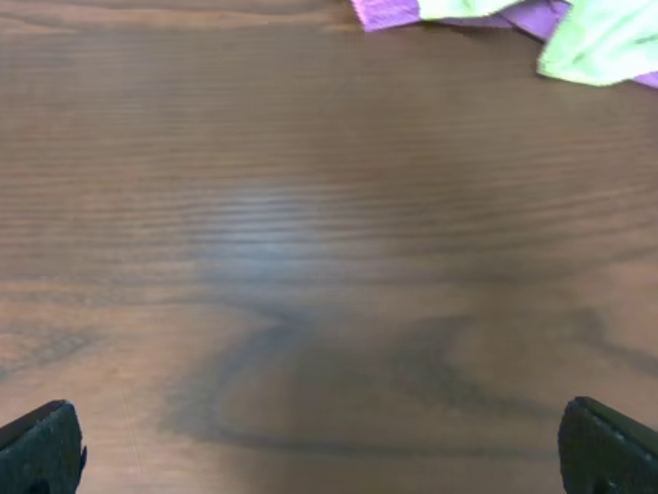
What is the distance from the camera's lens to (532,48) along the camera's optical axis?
301 millimetres

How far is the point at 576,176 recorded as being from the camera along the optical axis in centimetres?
25.9

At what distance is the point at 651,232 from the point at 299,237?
17.3 cm

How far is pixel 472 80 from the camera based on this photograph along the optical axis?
0.930 ft

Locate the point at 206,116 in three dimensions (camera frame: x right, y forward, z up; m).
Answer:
(-0.064, 0.255, 0.067)

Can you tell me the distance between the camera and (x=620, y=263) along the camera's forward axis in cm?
23.7

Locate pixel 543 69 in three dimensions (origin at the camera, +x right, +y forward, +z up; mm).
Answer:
(122, 287, 101)

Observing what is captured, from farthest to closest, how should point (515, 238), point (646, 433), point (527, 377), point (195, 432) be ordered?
point (515, 238) > point (527, 377) > point (195, 432) > point (646, 433)

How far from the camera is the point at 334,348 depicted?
0.205m

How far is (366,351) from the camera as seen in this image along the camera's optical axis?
206 mm

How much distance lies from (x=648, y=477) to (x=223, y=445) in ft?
0.485

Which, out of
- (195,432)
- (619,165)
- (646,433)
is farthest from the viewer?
(619,165)

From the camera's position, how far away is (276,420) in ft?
0.624

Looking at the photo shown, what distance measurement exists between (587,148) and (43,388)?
0.927 feet

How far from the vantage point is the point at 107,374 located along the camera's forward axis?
191 millimetres

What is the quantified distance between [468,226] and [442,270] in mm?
28

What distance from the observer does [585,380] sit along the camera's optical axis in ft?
0.686

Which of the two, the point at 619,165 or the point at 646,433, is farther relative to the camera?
the point at 619,165

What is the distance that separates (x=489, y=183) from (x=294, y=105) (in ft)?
0.356

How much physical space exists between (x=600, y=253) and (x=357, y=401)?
138 millimetres

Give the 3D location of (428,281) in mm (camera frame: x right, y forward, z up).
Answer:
(45, 224, -15)

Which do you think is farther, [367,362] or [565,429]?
[367,362]

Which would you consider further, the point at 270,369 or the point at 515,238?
the point at 515,238
